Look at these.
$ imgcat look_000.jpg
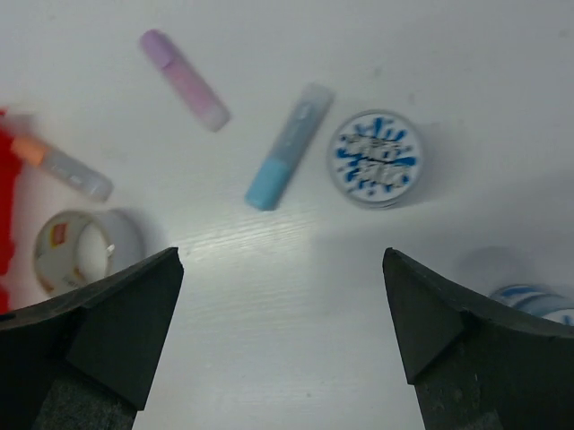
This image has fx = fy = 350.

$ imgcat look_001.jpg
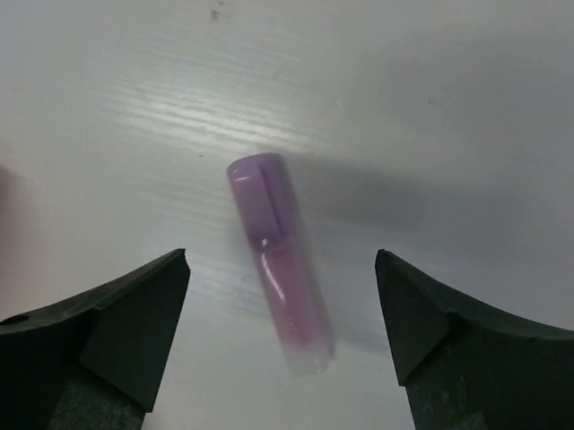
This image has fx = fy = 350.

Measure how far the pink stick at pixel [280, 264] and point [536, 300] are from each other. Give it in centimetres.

~12.7 centimetres

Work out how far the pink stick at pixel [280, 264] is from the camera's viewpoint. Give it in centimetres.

~17.2 centimetres

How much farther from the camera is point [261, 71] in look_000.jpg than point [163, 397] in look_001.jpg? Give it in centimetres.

10.2 centimetres

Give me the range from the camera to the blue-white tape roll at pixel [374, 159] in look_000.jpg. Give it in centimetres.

~22.8 centimetres

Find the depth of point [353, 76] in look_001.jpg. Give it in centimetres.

~15.5 centimetres

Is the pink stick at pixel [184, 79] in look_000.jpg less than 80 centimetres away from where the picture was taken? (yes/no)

Yes

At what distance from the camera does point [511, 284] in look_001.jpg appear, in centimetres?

~17.0 centimetres

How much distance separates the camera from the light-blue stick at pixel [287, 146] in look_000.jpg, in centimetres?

~29.6 centimetres

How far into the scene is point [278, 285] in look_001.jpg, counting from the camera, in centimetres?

~17.8 centimetres

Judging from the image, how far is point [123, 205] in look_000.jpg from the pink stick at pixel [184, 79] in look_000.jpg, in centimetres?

~13.5 centimetres

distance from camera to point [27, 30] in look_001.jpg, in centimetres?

~16.9 centimetres

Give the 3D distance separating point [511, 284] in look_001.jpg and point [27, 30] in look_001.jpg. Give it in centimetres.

~26.6 centimetres

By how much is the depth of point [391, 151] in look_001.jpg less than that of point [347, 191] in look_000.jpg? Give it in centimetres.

7.0 centimetres

